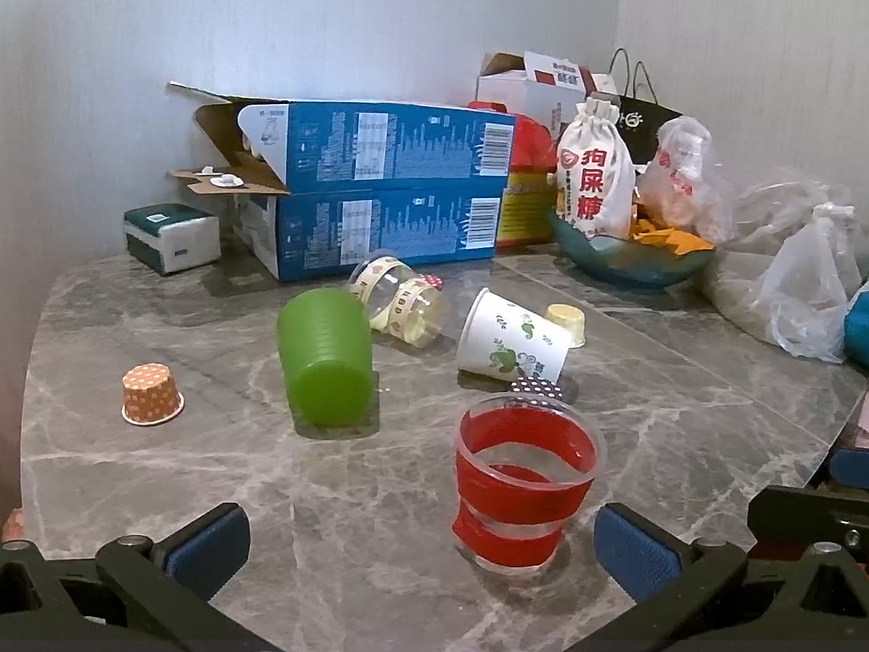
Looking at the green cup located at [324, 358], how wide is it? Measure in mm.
Roughly 61 millimetres.
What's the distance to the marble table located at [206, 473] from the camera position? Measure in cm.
Maybe 31.1 centimetres.
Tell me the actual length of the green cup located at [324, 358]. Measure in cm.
I'd say 10.6 centimetres.
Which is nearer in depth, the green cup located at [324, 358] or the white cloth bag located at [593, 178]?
Pretty sure it's the green cup.
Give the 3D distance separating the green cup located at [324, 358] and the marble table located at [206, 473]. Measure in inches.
~4.1 inches
